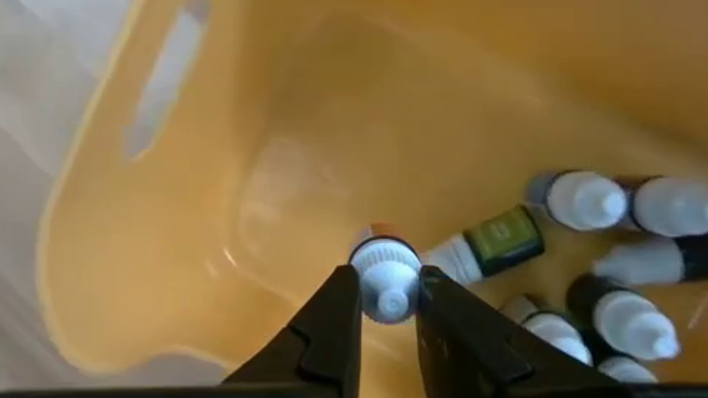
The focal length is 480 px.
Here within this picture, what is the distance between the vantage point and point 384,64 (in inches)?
6.90

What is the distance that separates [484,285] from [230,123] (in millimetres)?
110

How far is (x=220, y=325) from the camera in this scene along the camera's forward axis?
154mm

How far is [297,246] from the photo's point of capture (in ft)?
0.60

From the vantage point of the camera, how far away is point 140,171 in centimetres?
13.1

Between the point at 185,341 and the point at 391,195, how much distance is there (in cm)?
8.7

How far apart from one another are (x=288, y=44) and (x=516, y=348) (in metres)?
0.14

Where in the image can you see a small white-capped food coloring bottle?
[385, 291]

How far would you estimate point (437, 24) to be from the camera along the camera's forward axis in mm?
166

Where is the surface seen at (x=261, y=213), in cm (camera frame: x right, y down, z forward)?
(-3.5, 0.5, 18.3)

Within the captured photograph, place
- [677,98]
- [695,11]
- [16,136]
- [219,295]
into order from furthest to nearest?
1. [16,136]
2. [219,295]
3. [677,98]
4. [695,11]

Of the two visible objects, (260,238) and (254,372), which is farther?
(260,238)

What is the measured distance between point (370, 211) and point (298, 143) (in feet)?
0.12

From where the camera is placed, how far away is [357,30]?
0.17 metres

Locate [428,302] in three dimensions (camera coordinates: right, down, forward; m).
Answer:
(0.014, 0.019, 0.088)

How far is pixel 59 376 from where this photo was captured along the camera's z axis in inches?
7.76

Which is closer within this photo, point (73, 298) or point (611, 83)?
point (73, 298)

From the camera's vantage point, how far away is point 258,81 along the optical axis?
16.8 centimetres
